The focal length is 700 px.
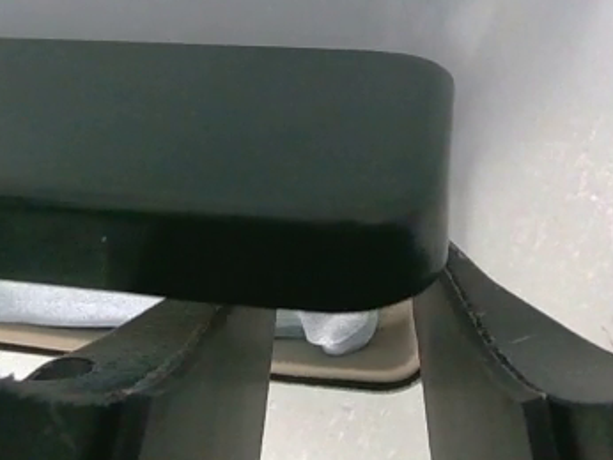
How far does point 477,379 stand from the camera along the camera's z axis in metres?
0.08

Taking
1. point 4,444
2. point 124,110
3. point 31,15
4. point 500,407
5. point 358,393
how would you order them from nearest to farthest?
point 4,444 → point 500,407 → point 124,110 → point 31,15 → point 358,393

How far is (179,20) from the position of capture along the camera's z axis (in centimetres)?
16.1

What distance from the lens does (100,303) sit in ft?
0.59

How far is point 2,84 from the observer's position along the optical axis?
0.442 feet

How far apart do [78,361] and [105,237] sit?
0.02 metres

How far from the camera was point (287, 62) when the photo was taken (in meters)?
0.14

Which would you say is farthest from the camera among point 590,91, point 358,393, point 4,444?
point 358,393

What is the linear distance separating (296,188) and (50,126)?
0.05m

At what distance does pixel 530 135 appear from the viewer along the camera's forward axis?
6.04 inches

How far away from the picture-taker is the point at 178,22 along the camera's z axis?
0.16 m

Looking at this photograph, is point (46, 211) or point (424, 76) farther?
point (424, 76)

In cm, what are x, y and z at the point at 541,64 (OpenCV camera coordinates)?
(5.2, -3.6, 14.7)

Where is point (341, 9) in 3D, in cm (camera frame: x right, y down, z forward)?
(0.8, -5.0, 15.2)

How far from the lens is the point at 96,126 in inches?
4.50

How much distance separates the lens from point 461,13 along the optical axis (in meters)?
0.15

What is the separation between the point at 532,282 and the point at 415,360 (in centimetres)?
3.6

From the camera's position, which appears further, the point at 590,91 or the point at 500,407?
the point at 590,91

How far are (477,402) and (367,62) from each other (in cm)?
8.6

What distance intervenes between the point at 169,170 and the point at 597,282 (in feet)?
0.37

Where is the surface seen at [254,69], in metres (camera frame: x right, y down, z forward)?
(-0.011, -0.033, 0.140)

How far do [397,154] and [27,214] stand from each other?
5.2 centimetres

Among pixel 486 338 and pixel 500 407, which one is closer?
pixel 500 407
